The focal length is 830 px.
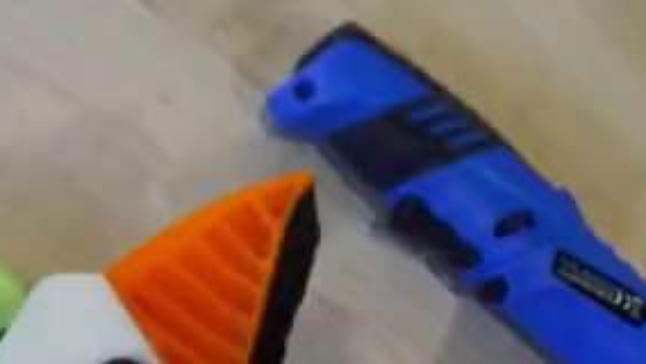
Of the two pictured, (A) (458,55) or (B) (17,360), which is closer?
(B) (17,360)

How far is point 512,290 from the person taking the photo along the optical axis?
0.925 feet

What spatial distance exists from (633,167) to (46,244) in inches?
9.21

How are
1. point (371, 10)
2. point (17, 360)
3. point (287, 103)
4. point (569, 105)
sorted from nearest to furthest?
point (17, 360), point (287, 103), point (371, 10), point (569, 105)

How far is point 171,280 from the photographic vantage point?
186mm

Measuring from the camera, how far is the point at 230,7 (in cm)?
29.3

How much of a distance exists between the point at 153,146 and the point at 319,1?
0.08 meters

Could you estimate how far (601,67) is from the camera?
0.35 metres

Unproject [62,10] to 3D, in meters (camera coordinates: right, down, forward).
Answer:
(-0.077, -0.052, 0.272)

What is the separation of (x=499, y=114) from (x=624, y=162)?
6.8 centimetres

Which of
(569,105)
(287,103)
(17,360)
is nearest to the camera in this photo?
(17,360)

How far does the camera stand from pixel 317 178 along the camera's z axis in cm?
29.7

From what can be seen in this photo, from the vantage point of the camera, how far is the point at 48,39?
270 mm

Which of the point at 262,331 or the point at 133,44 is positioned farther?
the point at 133,44

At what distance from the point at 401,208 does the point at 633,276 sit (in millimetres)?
92

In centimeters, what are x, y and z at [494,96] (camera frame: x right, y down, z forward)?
(6.9, -3.5, 32.9)

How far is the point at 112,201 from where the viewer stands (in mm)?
271

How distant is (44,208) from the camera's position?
0.868ft

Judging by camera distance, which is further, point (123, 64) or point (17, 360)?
point (123, 64)

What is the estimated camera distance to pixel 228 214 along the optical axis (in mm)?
199

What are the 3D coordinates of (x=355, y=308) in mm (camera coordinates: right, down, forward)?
(12, 44, 296)

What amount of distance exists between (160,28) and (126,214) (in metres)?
0.06

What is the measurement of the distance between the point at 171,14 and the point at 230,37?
2.0cm
